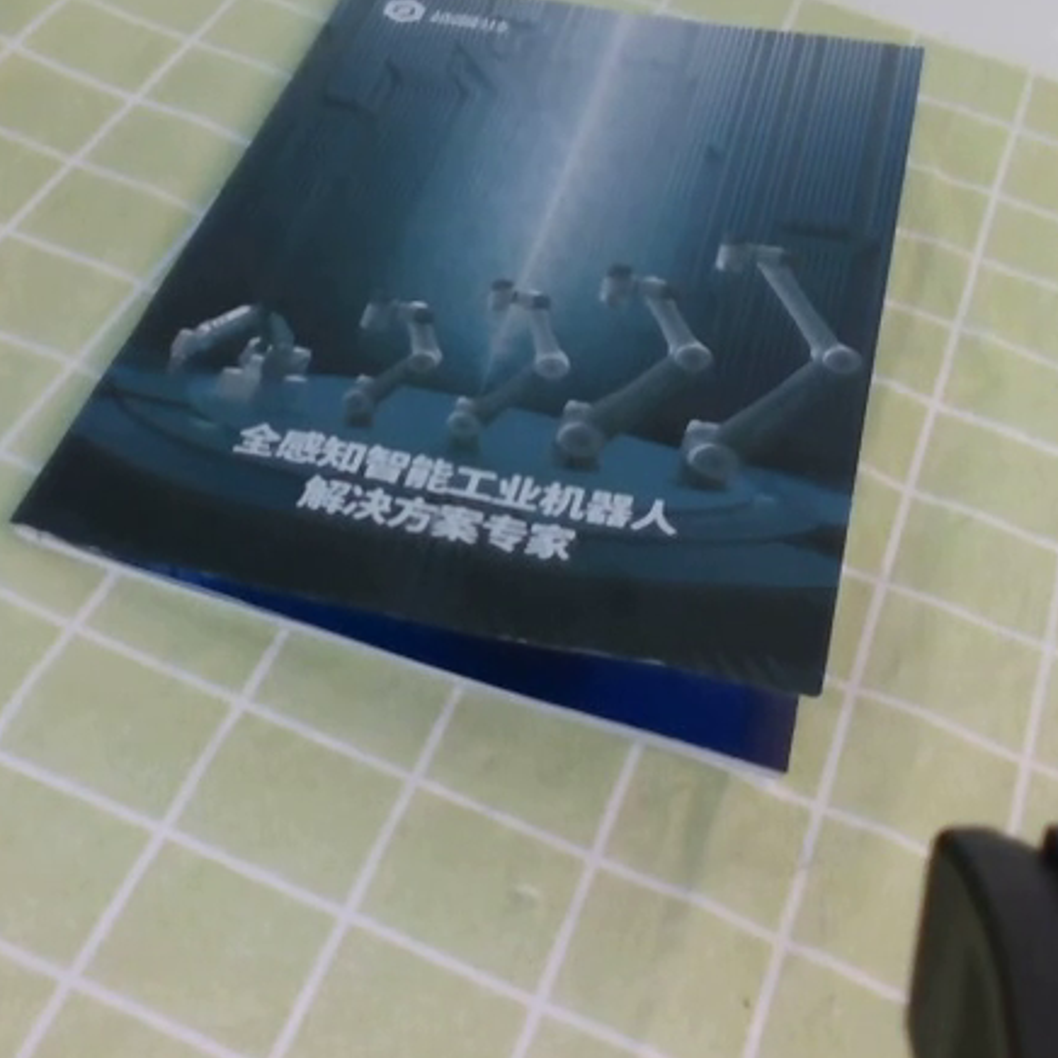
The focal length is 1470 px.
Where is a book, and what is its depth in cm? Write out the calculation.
Pixel: (488, 389)
Opposite edges: (199, 223), (862, 413)
Size in pixels = √((862 - 199)² + (413 - 223)²) = 690 px
True size ≈ 21.5 cm
Distance from the camera = focal length · true size / size in pixels = 1470 · 21.5 / 690 = 45.8 cm
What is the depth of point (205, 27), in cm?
53.6
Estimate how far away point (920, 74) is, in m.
0.556
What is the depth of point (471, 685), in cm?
39.0
